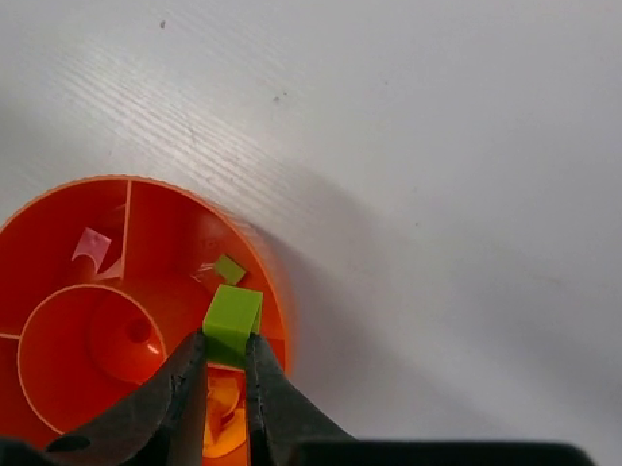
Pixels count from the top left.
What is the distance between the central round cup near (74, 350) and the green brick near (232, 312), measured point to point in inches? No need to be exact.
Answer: 5
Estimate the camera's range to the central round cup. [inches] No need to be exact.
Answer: 9
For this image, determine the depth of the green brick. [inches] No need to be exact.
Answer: 6
